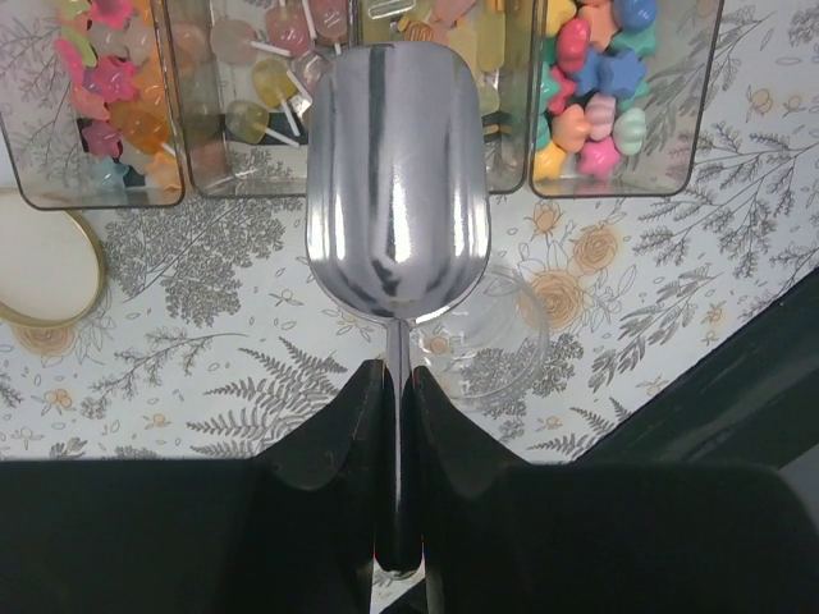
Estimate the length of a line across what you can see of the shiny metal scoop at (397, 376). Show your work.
Real size ≈ 12.4 cm
Endpoints: (397, 42), (397, 573)
Size in the image = 573 − 42 = 531 px
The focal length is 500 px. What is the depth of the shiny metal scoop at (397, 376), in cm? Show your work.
Depth = focal length × real size / size in the image = 500 × 12.4 / 531 = 11.7 cm
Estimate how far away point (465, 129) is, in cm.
13.2
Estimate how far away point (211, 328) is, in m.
0.322
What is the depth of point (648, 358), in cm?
33.9
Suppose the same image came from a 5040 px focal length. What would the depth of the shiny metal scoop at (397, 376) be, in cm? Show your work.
Depth = focal length × real size / size in the image = 5040 × 12.4 / 531 = 117.7 cm
